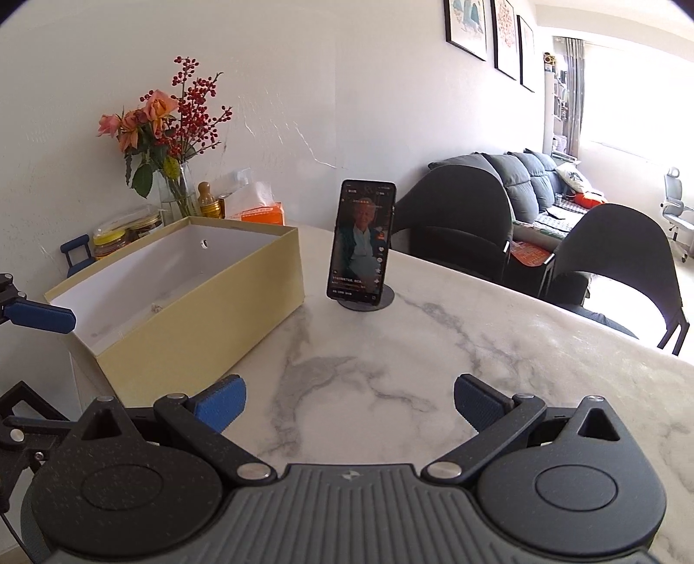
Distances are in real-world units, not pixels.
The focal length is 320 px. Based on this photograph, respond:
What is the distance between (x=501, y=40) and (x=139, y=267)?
2477 mm

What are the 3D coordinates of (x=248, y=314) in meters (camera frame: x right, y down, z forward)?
(-0.119, 0.016, 0.370)

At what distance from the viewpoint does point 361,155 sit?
3.511 feet

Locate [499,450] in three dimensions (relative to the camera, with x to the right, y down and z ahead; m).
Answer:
(0.033, 0.034, 0.062)

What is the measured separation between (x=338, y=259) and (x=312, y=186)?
617mm

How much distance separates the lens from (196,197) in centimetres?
64.8

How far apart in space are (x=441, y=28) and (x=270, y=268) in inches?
61.22

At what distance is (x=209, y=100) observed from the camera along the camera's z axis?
62.8cm

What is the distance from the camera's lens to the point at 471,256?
1.199 metres

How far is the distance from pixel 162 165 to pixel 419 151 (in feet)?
3.660

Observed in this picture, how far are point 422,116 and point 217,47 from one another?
0.953 meters

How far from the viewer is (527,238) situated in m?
1.135

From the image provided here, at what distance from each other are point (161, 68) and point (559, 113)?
437.9cm

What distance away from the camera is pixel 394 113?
1.111m

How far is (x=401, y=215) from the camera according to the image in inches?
48.47

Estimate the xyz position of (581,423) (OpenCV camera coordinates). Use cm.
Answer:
(6.0, 3.2, 6.4)

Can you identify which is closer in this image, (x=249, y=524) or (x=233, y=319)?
(x=249, y=524)

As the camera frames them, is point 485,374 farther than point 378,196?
No

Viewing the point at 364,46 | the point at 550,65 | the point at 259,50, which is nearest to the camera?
the point at 259,50

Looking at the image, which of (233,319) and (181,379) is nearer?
(181,379)

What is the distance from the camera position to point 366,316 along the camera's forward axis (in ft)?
1.472

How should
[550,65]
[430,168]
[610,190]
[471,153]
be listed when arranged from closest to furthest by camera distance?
[430,168], [471,153], [550,65], [610,190]

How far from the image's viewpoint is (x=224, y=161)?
0.725 metres
